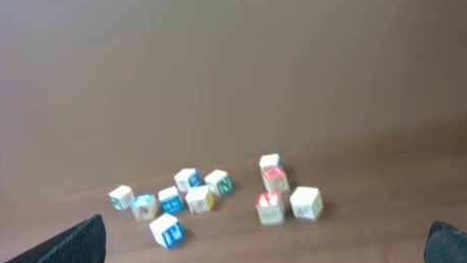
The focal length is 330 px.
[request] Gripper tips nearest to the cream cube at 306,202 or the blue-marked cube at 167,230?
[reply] the cream cube
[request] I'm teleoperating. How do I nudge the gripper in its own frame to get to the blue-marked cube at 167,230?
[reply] 5.4 inches to the left / 10.3 inches down / 10.9 inches forward
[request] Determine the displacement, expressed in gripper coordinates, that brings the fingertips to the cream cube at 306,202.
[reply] 2.0 inches to the right / 8.3 inches down / 10.8 inches forward
